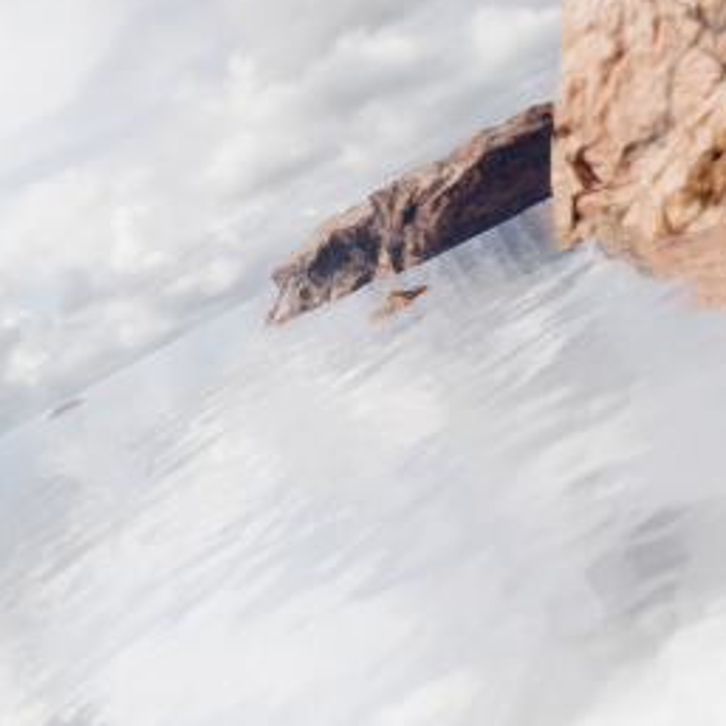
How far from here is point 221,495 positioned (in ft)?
220

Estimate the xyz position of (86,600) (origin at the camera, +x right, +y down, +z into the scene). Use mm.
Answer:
(-17860, 14748, 58509)

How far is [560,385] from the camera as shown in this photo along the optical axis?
49959 millimetres

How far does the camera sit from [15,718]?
1741 inches

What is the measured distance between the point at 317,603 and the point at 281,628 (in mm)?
1805

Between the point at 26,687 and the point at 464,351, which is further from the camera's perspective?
the point at 464,351

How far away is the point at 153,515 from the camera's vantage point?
239 ft

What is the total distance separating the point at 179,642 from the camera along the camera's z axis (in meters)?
42.7

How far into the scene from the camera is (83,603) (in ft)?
191

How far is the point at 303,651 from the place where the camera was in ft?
115

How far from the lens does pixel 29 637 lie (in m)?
57.2

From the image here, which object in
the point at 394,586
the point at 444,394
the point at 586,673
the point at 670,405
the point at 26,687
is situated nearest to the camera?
the point at 586,673

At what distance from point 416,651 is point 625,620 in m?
7.35

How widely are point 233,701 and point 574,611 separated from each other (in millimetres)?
13364

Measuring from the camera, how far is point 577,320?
6192cm

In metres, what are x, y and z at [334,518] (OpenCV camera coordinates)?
(-1.71, 7.77, 48.38)

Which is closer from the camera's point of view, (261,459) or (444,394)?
(444,394)

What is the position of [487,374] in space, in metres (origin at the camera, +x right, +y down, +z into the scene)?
(7.87, 0.38, 60.75)

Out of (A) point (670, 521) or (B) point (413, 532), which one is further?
(B) point (413, 532)

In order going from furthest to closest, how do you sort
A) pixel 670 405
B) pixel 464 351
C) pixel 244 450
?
pixel 244 450, pixel 464 351, pixel 670 405

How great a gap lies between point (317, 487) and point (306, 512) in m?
4.03

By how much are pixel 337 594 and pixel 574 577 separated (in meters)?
11.8

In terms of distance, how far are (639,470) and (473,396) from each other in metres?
22.4
